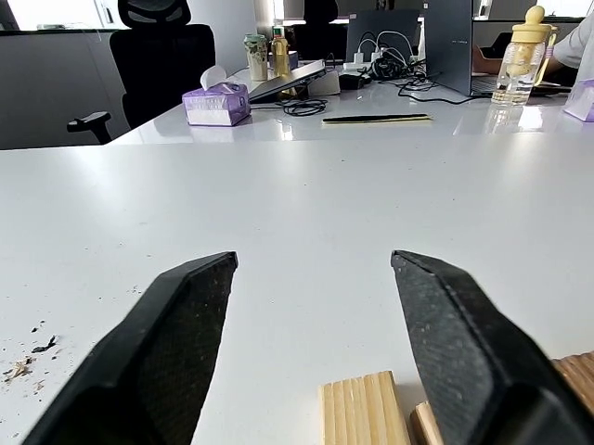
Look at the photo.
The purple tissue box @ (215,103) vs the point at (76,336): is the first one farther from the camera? yes
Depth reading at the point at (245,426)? Depth: 0.143 metres.
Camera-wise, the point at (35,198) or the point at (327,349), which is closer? the point at (327,349)
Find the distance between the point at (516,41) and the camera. It's 0.572 metres away.
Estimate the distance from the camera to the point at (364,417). It's roughly 0.130 metres from the lens.
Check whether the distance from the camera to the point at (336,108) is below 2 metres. yes
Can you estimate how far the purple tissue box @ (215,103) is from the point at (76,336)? Roughly 0.553 metres.
